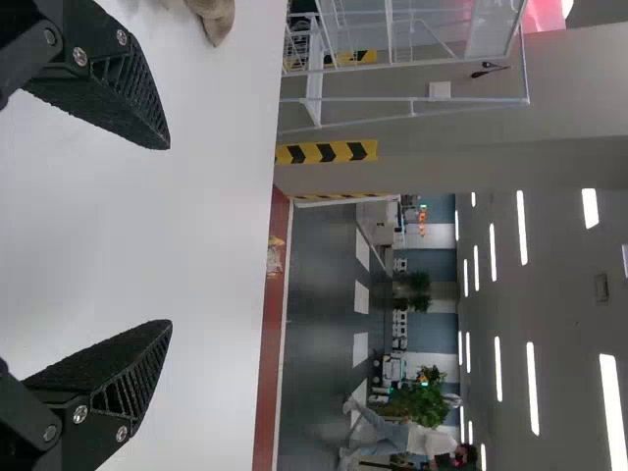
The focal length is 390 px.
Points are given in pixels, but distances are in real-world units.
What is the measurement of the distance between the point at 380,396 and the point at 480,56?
843.4 centimetres

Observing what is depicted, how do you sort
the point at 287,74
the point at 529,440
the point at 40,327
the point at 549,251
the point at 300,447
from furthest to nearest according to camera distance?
the point at 529,440 > the point at 549,251 > the point at 300,447 > the point at 287,74 > the point at 40,327

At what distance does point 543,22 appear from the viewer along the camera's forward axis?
2225 millimetres

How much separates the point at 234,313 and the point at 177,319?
11.6cm

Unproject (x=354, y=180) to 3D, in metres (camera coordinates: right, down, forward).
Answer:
(0.250, -0.369, 2.681)

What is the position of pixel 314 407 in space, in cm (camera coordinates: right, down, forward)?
(-4.1, 181.5, 399.2)

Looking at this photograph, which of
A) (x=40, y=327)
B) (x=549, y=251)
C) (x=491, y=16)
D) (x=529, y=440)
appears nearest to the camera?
(x=40, y=327)

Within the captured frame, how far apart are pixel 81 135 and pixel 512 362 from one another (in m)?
7.814

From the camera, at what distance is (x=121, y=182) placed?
0.294 meters

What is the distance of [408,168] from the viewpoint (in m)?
2.448

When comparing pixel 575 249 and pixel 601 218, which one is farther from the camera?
pixel 575 249

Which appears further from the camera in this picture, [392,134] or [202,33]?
[392,134]

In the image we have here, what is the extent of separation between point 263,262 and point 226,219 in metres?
0.124

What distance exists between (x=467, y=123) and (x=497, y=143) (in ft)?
0.647

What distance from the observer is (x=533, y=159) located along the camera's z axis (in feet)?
7.341

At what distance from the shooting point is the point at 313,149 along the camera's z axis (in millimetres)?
2361

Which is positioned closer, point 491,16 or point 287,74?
point 491,16

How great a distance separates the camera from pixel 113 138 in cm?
28.7

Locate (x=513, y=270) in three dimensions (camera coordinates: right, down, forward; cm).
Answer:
(341.2, 65.2, 672.5)

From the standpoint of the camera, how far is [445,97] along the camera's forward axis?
2.092 metres

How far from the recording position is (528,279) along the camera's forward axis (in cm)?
588.0

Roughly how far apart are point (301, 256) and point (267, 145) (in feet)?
9.990

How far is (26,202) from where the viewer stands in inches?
8.74
